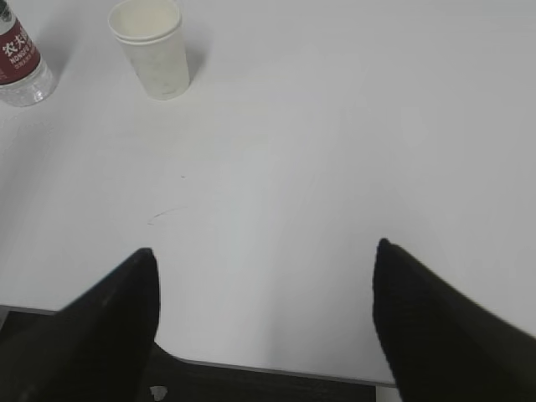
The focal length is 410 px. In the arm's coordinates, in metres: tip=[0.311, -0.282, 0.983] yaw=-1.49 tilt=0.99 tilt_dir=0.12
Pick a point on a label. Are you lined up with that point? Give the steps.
Label: at (19, 54)
Going straight down, the gripper lands at: (279, 380)
Offset right in the picture: about -0.263 m
Offset up in the picture: about 0.309 m
Picture right, in the arm's axes = (cos(yaw), sin(yaw)) = (cos(-1.49), sin(-1.49)) = (0.081, -0.997)
Picture up, in the arm's axes = (-sin(yaw), cos(yaw)) = (0.997, 0.081)
Move = offset right * picture right + offset up * picture up = -0.263 * (0.081, -0.997) + 0.309 * (0.997, 0.081) = (0.287, 0.287) m
New position = tip + move = (0.311, -0.282) + (0.287, 0.287) = (0.598, 0.005) m
Distance to move = sqrt(0.287^2 + 0.287^2) = 0.406 m
Lined up (within 0.02 m)? 0.406 >= 0.02, so no
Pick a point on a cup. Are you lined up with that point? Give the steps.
Cup: at (144, 25)
Going straight down, the gripper lands at: (279, 380)
Offset right in the picture: about -0.135 m
Offset up in the picture: about 0.343 m
Picture right, in the arm's axes = (cos(yaw), sin(yaw)) = (cos(-1.49), sin(-1.49)) = (0.081, -0.997)
Picture up, in the arm's axes = (-sin(yaw), cos(yaw)) = (0.997, 0.081)
Move = offset right * picture right + offset up * picture up = -0.135 * (0.081, -0.997) + 0.343 * (0.997, 0.081) = (0.331, 0.162) m
New position = tip + move = (0.311, -0.282) + (0.331, 0.162) = (0.642, -0.120) m
Distance to move = sqrt(0.331^2 + 0.162^2) = 0.369 m
Lined up (within 0.02 m)? 0.369 >= 0.02, so no
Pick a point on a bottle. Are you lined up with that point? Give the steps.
Bottle: at (27, 79)
Going straight down, the gripper lands at: (279, 380)
Offset right in the picture: about -0.267 m
Offset up in the picture: about 0.301 m
Picture right, in the arm's axes = (cos(yaw), sin(yaw)) = (cos(-1.49), sin(-1.49)) = (0.081, -0.997)
Picture up, in the arm's axes = (-sin(yaw), cos(yaw)) = (0.997, 0.081)
Move = offset right * picture right + offset up * picture up = -0.267 * (0.081, -0.997) + 0.301 * (0.997, 0.081) = (0.278, 0.291) m
New position = tip + move = (0.311, -0.282) + (0.278, 0.291) = (0.589, 0.009) m
Distance to move = sqrt(0.278^2 + 0.291^2) = 0.402 m
Lined up (within 0.02 m)? 0.402 >= 0.02, so no
